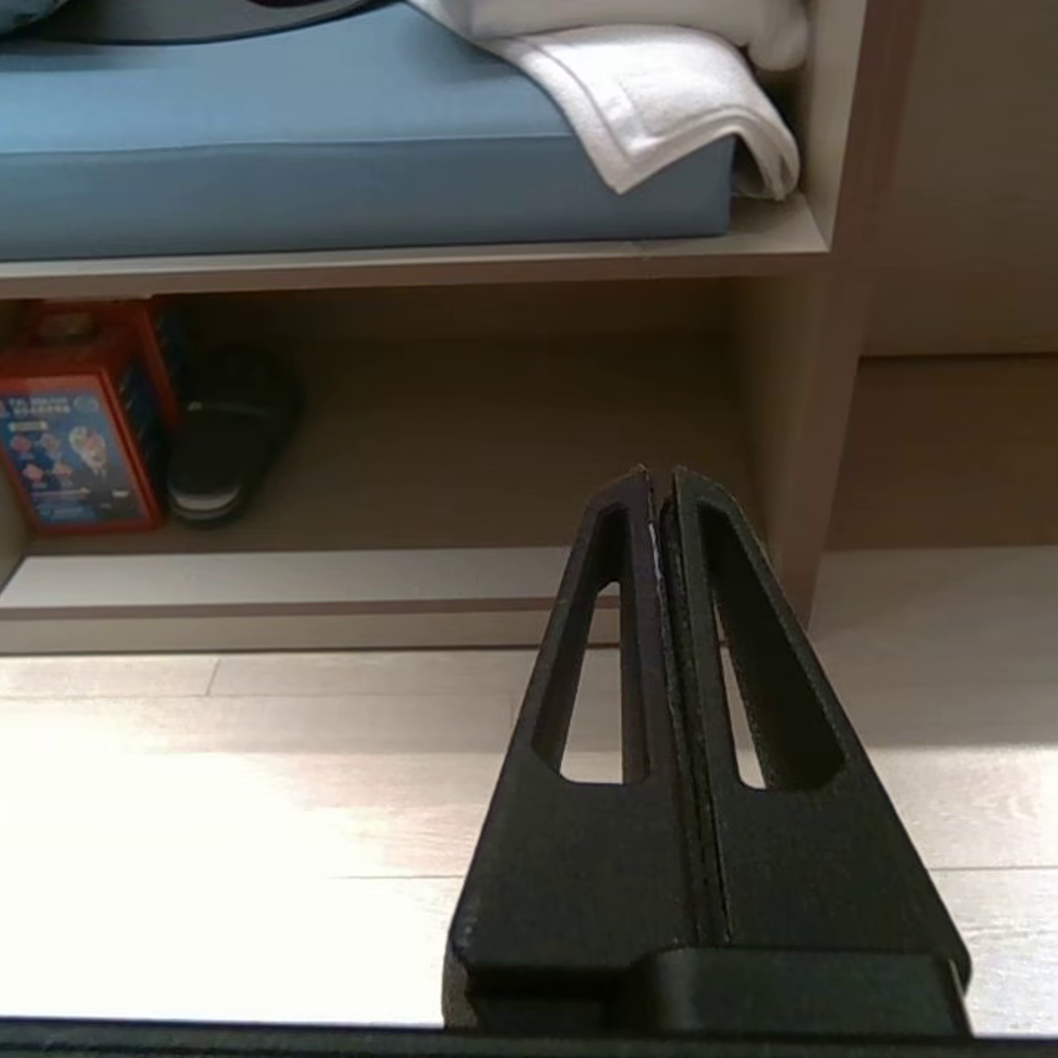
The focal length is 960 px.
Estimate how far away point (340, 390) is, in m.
1.200
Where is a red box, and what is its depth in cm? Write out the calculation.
Position in the image: (65, 394)
Endpoints: (40, 345), (123, 530)
Size in pixels = √((123 − 40)² + (530 − 345)²) = 203 px
Actual size ≈ 20.3 cm
Depth = focal length × actual size ÷ size in pixels = 960 × 20.3 ÷ 203 = 96.0 cm
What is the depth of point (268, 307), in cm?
125.8
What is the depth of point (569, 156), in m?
0.687
